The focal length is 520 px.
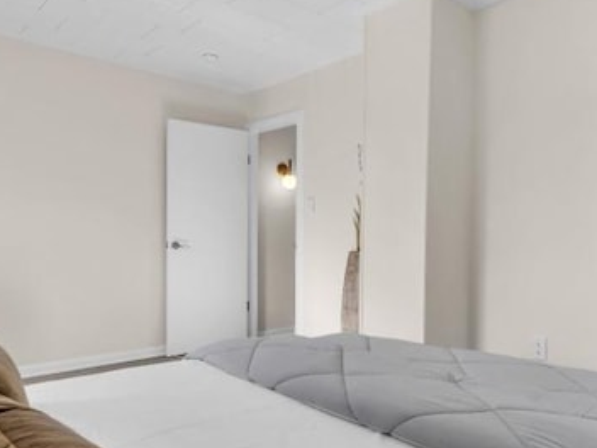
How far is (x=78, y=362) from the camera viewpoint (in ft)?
13.8

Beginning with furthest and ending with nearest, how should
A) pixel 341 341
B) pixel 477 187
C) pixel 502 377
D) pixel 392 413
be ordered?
1. pixel 477 187
2. pixel 341 341
3. pixel 502 377
4. pixel 392 413

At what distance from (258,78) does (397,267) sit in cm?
256

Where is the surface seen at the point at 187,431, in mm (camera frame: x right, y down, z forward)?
(-230, 446, 1135)

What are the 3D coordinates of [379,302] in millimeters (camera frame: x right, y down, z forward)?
(495, 477, 3081)

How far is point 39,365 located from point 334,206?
2.48 m

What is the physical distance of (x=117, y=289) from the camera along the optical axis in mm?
4449

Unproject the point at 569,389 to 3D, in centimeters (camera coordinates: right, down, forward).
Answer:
(67, 41, 119)

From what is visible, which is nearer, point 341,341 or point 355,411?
point 355,411

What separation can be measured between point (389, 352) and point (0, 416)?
3.54 ft

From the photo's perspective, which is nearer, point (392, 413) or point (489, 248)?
point (392, 413)

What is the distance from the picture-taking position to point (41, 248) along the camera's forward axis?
162 inches

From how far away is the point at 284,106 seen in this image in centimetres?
485

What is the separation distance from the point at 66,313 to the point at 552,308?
3.45 m

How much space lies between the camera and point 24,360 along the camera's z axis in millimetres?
4010

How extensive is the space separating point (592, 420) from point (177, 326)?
4053 mm

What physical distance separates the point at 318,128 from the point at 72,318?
243 cm

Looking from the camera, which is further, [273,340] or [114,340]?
[114,340]

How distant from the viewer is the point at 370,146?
3.24 m

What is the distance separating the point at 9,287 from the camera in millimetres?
3964

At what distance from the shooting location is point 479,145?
3.11 metres

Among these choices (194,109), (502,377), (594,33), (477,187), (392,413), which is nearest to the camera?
(392,413)

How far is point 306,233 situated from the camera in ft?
14.9
